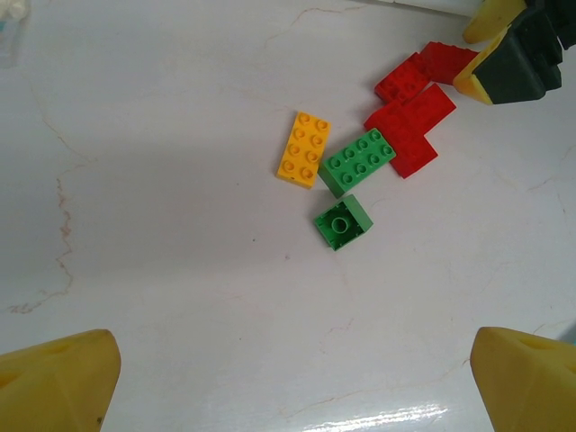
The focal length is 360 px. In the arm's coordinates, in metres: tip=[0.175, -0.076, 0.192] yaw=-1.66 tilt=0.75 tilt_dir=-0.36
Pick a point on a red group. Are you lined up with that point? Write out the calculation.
Red group: at (409, 117)
Spot straight below the gripper: (235, 324)
Gap right in the picture ~ 0.149 m
Gap up in the picture ~ 0.177 m
Picture right, in the arm's axes = (cos(yaw), sin(yaw)) = (cos(-1.66), sin(-1.66)) = (-0.089, -0.996)
Picture up, in the arm's axes = (-sin(yaw), cos(yaw)) = (0.996, -0.089)
Move = gap right * picture right + gap up * picture up = 0.149 * (-0.089, -0.996) + 0.177 * (0.996, -0.089) = (0.163, -0.164) m
Target = tip + move = (0.175, -0.076) + (0.163, -0.164) = (0.338, -0.240) m
Distance to move = sqrt(0.163**2 + (-0.164)**2) = 0.231 m
Lined up (within 0.02 m)? 0.231 >= 0.02, so no
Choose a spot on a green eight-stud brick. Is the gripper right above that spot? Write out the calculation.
Green eight-stud brick: at (357, 162)
Spot straight below the gripper: (235, 324)
Gap right in the picture ~ 0.097 m
Gap up in the picture ~ 0.131 m
Picture right, in the arm's axes = (cos(yaw), sin(yaw)) = (cos(-1.66), sin(-1.66)) = (-0.089, -0.996)
Picture up, in the arm's axes = (-sin(yaw), cos(yaw)) = (0.996, -0.089)
Move = gap right * picture right + gap up * picture up = 0.097 * (-0.089, -0.996) + 0.131 * (0.996, -0.089) = (0.122, -0.108) m
Target = tip + move = (0.175, -0.076) + (0.122, -0.108) = (0.297, -0.184) m
Distance to move = sqrt(0.122**2 + (-0.108)**2) = 0.163 m
Lined up (within 0.02 m)? 0.163 >= 0.02, so no
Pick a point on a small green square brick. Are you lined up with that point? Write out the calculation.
Small green square brick: at (342, 221)
Spot straight below the gripper: (235, 324)
Gap right in the picture ~ 0.082 m
Gap up in the picture ~ 0.080 m
Picture right, in the arm's axes = (cos(yaw), sin(yaw)) = (cos(-1.66), sin(-1.66)) = (-0.089, -0.996)
Picture up, in the arm's axes = (-sin(yaw), cos(yaw)) = (0.996, -0.089)
Move = gap right * picture right + gap up * picture up = 0.082 * (-0.089, -0.996) + 0.080 * (0.996, -0.089) = (0.072, -0.089) m
Target = tip + move = (0.175, -0.076) + (0.072, -0.089) = (0.247, -0.165) m
Distance to move = sqrt(0.072**2 + (-0.089)**2) = 0.114 m
Lined up (within 0.02 m)? 0.114 >= 0.02, so no
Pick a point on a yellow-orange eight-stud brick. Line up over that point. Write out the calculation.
Yellow-orange eight-stud brick: at (304, 148)
Spot straight below the gripper: (235, 324)
Gap right in the picture ~ 0.053 m
Gap up in the picture ~ 0.143 m
Picture right, in the arm's axes = (cos(yaw), sin(yaw)) = (cos(-1.66), sin(-1.66)) = (-0.089, -0.996)
Picture up, in the arm's axes = (-sin(yaw), cos(yaw)) = (0.996, -0.089)
Move = gap right * picture right + gap up * picture up = 0.053 * (-0.089, -0.996) + 0.143 * (0.996, -0.089) = (0.138, -0.066) m
Target = tip + move = (0.175, -0.076) + (0.138, -0.066) = (0.313, -0.142) m
Distance to move = sqrt(0.138**2 + (-0.066)**2) = 0.153 m
Lined up before the move (within 0.02 m)? 0.153 >= 0.02, so no
